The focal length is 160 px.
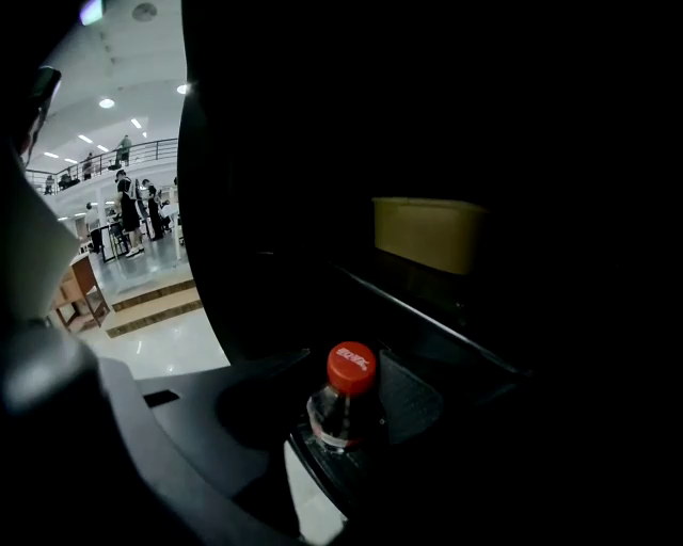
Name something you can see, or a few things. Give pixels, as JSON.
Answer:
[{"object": "yellow container", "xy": [427, 231]}, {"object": "soda bottle", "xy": [347, 375]}]

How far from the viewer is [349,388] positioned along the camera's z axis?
7.4 cm

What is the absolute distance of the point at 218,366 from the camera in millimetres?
825
